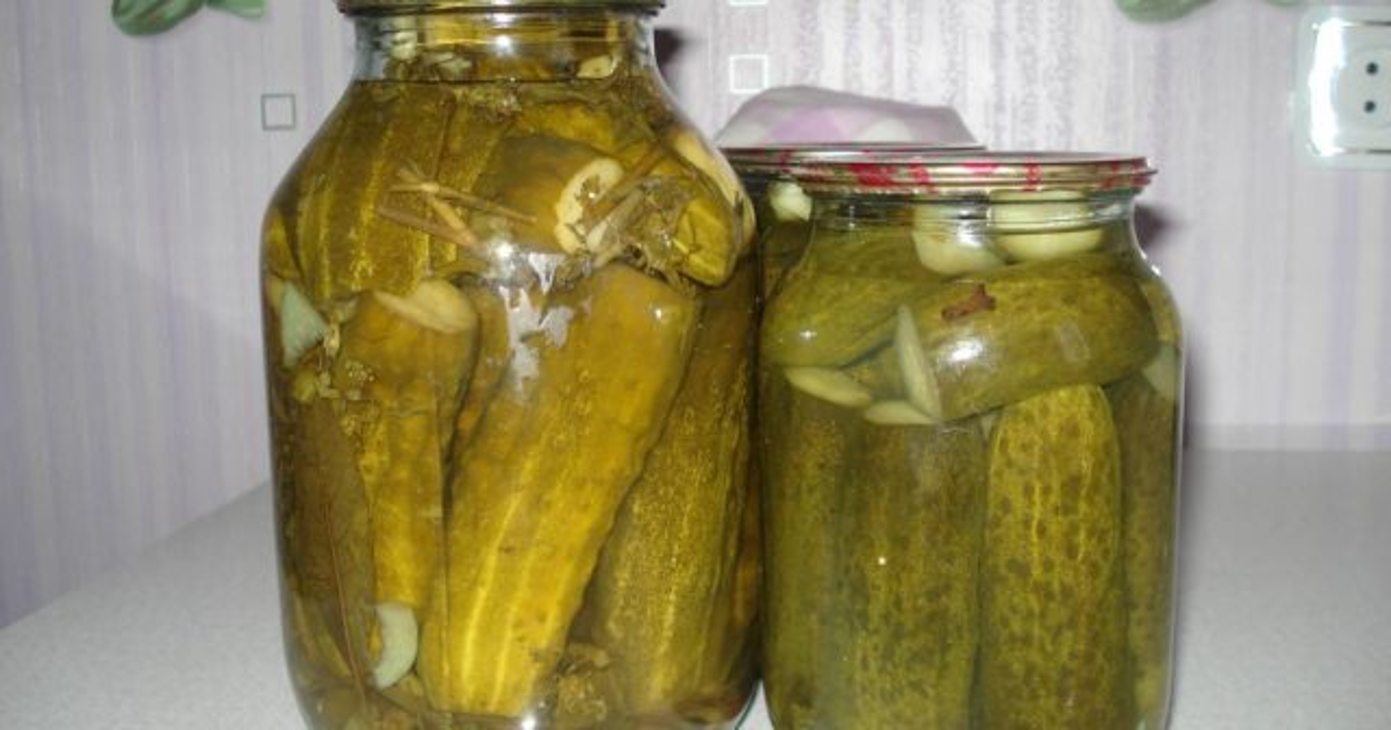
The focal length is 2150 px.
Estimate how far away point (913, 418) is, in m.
0.518
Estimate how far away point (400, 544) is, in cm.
52.4
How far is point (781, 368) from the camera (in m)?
0.547
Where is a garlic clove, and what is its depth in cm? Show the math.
Position in the image: (916, 366)
Edges: (898, 309), (933, 418)
Apparent size = sqrt((933 - 898)**2 + (418 - 309)**2) = 114 px
Actual size ~ 2.7 cm
Depth = focal length * actual size / apparent size = 2150 * 2.7 / 114 = 50.9 cm
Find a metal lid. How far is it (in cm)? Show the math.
Position in the image: (942, 172)
Edges: (733, 164), (1150, 177)
Apparent size = sqrt((1150 - 733)**2 + (177 - 164)**2) = 417 px
Actual size ~ 9.9 cm
Depth = focal length * actual size / apparent size = 2150 * 9.9 / 417 = 51.0 cm
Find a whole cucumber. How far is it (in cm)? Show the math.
Position in the image: (1020, 335)
Edges: (857, 374), (1148, 305)
Apparent size = sqrt((1148 - 857)**2 + (374 - 305)**2) = 299 px
Actual size ~ 7.1 cm
Depth = focal length * actual size / apparent size = 2150 * 7.1 / 299 = 51.1 cm
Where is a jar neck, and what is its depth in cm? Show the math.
Position in the image: (505, 46)
Edges: (357, 48), (650, 44)
Apparent size = sqrt((650 - 357)**2 + (48 - 44)**2) = 293 px
Actual size ~ 7.2 cm
Depth = focal length * actual size / apparent size = 2150 * 7.2 / 293 = 52.8 cm
